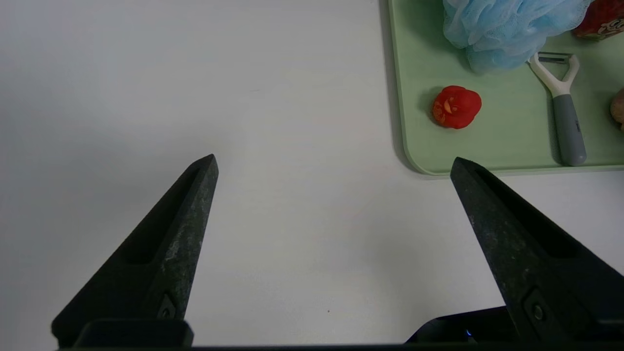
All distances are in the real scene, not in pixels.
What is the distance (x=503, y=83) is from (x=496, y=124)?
0.176ft

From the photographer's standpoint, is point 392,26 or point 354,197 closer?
point 354,197

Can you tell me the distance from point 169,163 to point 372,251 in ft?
0.679

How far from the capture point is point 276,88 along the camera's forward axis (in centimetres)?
30.9

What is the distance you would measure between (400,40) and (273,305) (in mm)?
304

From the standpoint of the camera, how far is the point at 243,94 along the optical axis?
302 mm

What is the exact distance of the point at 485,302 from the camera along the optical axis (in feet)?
1.074

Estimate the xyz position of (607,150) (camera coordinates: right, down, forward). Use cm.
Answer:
(36.9, -3.4, 38.8)

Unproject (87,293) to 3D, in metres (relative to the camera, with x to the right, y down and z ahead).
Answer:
(-0.048, 0.025, 0.067)

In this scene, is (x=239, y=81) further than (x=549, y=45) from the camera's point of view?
No

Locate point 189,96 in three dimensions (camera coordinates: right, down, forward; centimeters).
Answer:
(-11.3, -7.5, 29.1)

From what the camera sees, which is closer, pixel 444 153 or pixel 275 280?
pixel 275 280

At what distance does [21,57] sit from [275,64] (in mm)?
216

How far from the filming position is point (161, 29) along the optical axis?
0.962 ft

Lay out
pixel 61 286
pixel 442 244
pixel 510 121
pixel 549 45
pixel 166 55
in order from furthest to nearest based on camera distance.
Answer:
pixel 549 45 > pixel 510 121 > pixel 442 244 > pixel 166 55 > pixel 61 286

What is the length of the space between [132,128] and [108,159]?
3.3cm

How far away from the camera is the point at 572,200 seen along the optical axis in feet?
1.207

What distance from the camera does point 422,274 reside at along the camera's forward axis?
1.038 feet

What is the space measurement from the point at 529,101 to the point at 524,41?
0.101m

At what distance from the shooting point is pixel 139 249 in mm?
79

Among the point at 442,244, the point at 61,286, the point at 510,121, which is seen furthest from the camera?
the point at 510,121

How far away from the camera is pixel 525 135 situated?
0.364 m

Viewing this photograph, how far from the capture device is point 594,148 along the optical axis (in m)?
0.384
